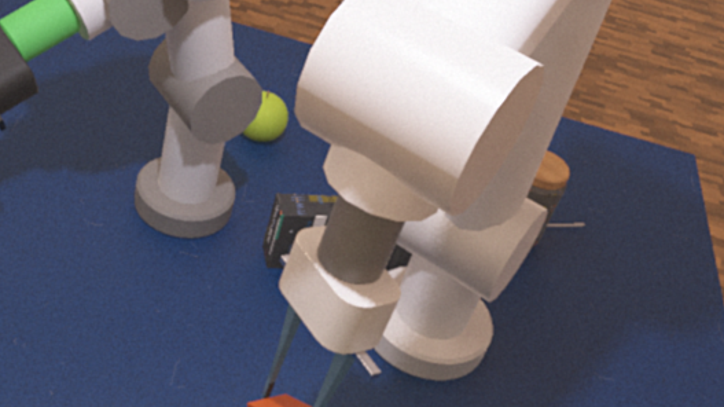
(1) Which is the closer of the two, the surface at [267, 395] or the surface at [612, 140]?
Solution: The surface at [267, 395]
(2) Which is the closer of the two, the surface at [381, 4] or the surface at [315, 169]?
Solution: The surface at [381, 4]
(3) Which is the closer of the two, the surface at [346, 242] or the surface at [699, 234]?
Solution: The surface at [346, 242]
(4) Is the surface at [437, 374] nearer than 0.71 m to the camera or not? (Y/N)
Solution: N
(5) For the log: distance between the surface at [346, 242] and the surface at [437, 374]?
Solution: ~0.444 m
